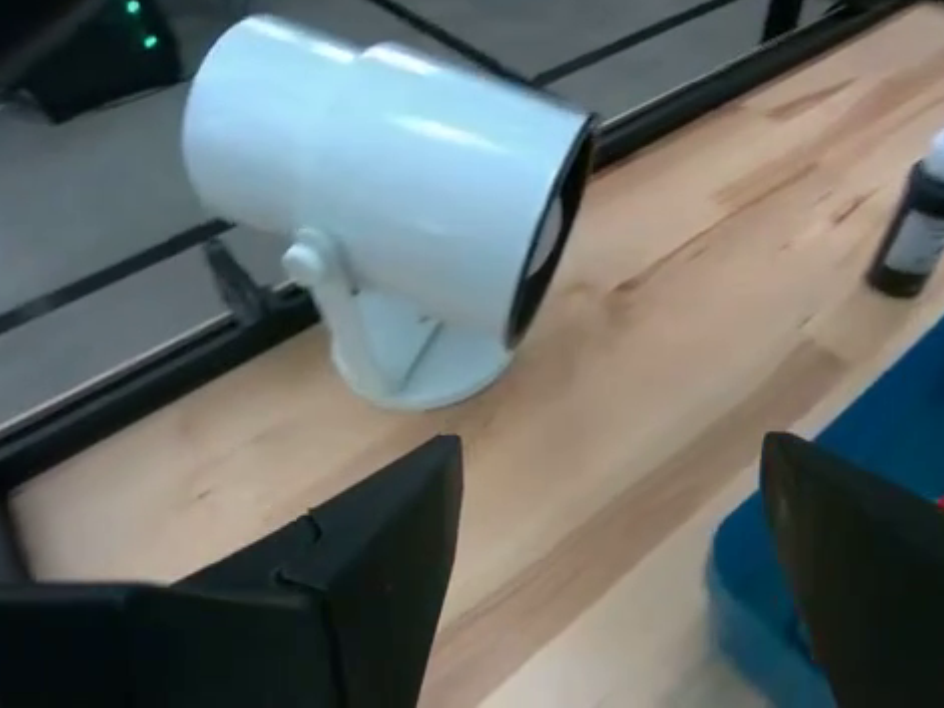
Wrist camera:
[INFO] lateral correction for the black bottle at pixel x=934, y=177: right
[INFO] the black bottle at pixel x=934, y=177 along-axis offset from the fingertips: 243 mm
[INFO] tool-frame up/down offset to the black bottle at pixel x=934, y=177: 27 mm up
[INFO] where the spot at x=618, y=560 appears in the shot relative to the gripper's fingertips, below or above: below
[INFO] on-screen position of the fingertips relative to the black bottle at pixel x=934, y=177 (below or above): below
